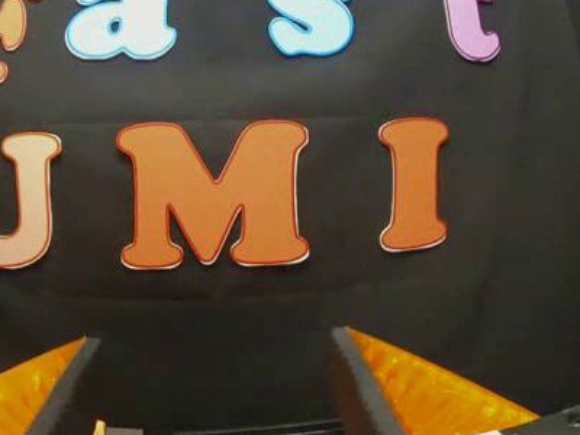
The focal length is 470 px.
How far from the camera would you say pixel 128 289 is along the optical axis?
3.018ft

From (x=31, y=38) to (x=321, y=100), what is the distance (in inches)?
26.00

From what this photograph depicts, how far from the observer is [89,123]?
34.72 inches

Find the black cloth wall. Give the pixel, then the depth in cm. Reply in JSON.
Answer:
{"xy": [206, 293], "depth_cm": 94.5}

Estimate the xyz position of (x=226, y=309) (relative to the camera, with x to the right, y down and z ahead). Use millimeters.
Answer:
(-124, 219, 955)

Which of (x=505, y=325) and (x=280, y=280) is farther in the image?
(x=505, y=325)

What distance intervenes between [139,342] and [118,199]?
0.350 m

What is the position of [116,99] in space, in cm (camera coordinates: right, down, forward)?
(-35.0, -27.2, 89.0)

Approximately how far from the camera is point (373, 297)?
1014 millimetres

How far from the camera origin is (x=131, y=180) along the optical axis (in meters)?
0.901

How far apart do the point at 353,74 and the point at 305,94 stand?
0.121 m

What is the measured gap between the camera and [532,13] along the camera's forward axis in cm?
104.8

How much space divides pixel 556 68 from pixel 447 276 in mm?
677

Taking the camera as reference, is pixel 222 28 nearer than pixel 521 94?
Yes

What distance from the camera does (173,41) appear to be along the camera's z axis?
90.6 centimetres

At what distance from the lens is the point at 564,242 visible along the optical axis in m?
1.099

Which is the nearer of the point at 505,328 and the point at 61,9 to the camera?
the point at 61,9

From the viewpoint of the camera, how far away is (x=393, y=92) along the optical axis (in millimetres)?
985
